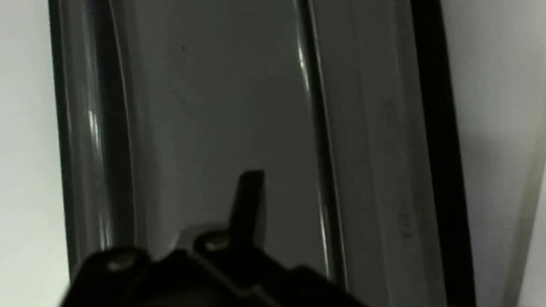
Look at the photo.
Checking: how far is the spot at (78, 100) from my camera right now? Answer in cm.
54.9 cm

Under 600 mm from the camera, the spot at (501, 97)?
yes

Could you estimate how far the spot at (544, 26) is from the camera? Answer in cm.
33.9 cm

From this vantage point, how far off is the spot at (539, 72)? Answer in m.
0.329 m

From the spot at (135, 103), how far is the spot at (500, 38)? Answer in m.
0.330 m

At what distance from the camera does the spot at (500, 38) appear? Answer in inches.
14.2 in

